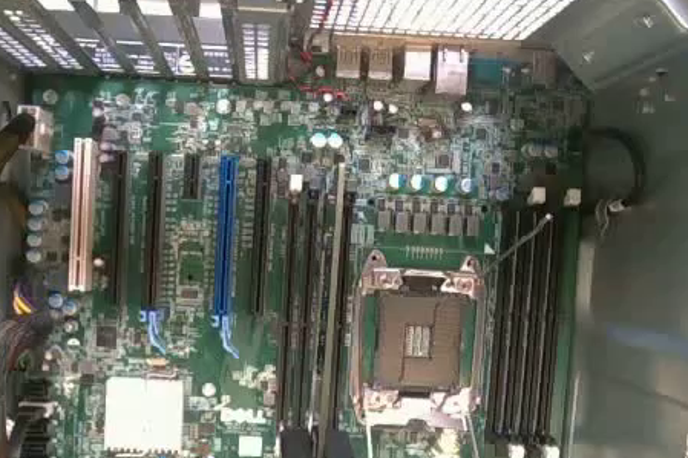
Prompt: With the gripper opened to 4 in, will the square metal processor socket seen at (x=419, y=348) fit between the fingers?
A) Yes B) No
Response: A

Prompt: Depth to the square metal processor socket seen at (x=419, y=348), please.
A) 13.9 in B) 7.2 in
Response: A

